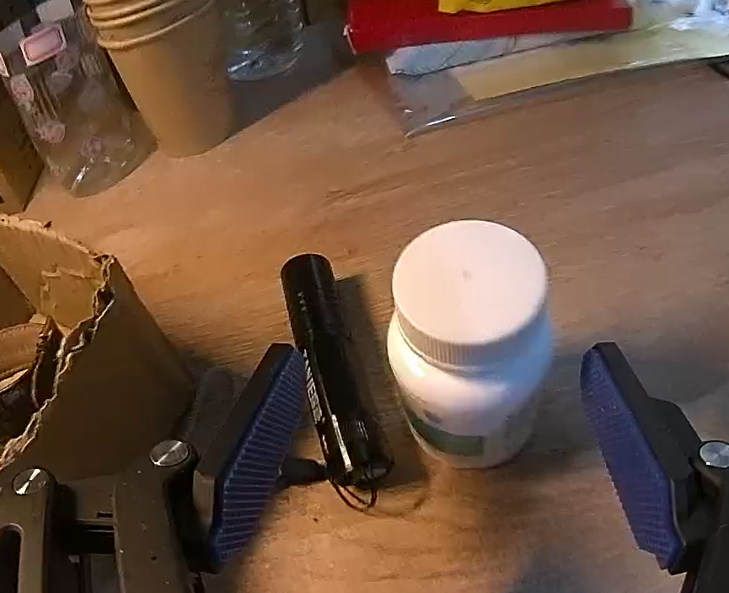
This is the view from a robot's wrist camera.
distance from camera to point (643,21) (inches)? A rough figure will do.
11 inches
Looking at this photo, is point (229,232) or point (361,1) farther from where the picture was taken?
Point (361,1)
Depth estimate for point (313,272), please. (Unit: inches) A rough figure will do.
8 inches
